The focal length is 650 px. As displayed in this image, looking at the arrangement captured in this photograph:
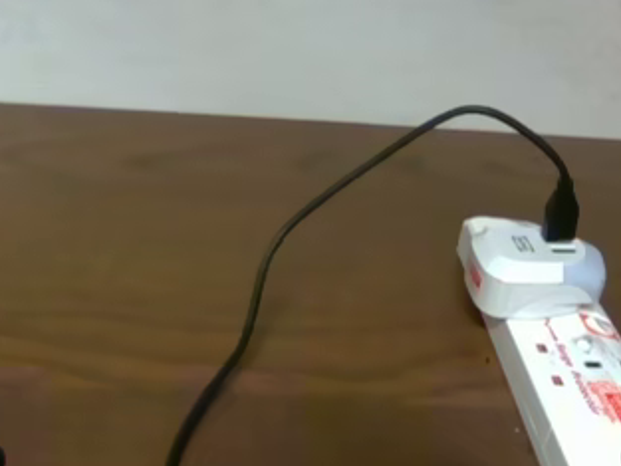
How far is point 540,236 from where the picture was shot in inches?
13.74

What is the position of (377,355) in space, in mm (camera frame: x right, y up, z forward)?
(36, -65, 347)

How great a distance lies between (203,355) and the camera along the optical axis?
338mm

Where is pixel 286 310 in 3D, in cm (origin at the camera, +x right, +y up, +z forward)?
(-1.4, -4.5, 37.4)

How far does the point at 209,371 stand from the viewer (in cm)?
32.9

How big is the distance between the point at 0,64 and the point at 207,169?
243 mm

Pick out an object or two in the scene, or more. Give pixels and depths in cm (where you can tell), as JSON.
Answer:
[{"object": "cable", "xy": [247, 336]}, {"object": "socket", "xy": [568, 379], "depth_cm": 30.5}]

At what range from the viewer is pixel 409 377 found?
336mm

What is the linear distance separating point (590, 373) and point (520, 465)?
5.6cm

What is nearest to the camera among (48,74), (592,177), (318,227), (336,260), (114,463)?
(114,463)

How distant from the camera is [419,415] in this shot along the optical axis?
31.4cm

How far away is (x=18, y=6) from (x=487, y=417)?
0.513 m

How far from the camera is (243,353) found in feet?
1.123

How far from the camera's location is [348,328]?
14.40 inches

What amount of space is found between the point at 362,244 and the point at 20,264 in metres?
0.218

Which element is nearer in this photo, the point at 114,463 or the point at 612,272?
the point at 114,463

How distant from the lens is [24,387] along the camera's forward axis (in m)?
0.312

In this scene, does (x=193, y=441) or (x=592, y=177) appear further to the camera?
(x=592, y=177)
